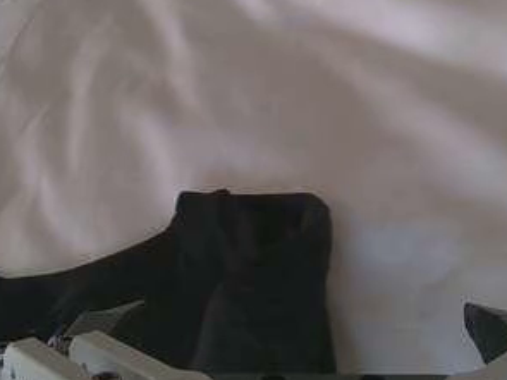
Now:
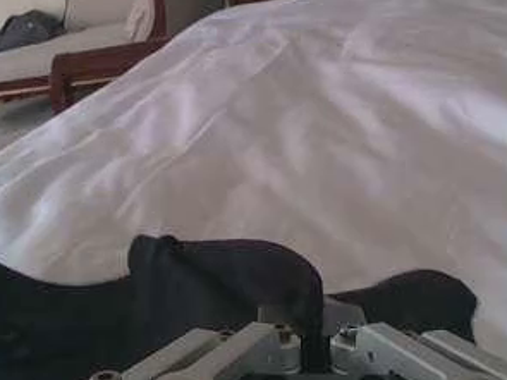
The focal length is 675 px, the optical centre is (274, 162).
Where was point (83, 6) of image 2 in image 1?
out of view
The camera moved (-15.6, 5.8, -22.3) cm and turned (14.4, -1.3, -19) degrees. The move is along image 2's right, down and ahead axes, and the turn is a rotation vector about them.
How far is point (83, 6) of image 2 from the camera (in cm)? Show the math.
In image 1: out of view, so can't triangulate
Depth ≈ 392.1 cm
